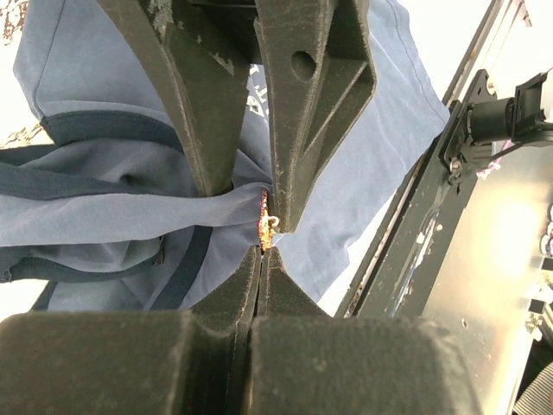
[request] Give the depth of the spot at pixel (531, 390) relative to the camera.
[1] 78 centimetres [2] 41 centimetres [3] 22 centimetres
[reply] [1]
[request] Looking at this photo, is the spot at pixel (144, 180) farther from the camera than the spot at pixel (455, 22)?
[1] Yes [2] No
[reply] [2]
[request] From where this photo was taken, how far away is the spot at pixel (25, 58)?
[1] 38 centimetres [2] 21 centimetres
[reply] [2]
